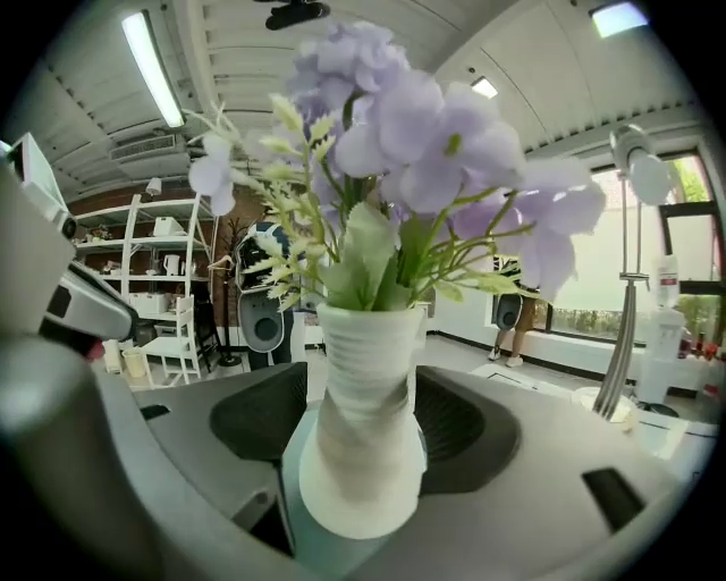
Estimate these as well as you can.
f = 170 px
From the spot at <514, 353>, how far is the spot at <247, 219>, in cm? 396.1cm
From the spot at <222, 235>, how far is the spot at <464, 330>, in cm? 401.8cm
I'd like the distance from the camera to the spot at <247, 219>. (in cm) 207.4cm
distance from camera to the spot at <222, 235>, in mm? 1945mm
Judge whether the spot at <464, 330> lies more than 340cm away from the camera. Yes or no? No
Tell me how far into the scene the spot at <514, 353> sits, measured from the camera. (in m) 1.647m
